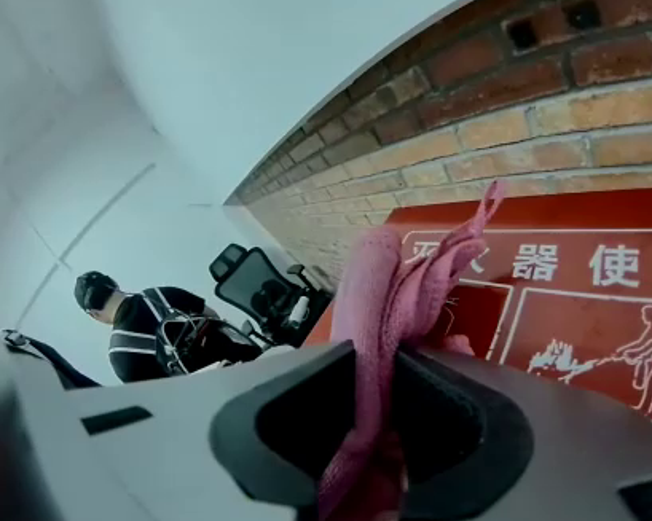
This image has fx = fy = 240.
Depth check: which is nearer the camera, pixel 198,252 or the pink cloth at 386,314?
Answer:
The pink cloth at 386,314
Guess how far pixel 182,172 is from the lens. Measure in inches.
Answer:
75.9 in
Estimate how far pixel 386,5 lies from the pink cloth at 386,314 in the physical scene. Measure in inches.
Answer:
9.5 in
